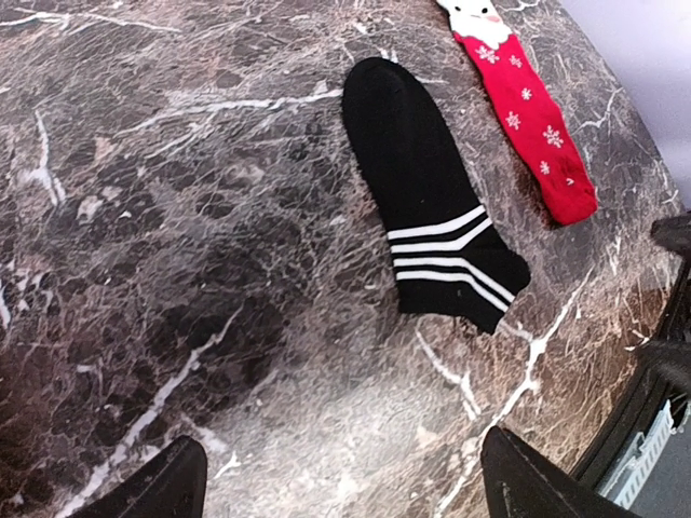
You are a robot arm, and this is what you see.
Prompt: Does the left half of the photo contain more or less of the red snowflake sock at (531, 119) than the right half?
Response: less

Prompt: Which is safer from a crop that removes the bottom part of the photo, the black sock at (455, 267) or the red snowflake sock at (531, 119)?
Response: the red snowflake sock

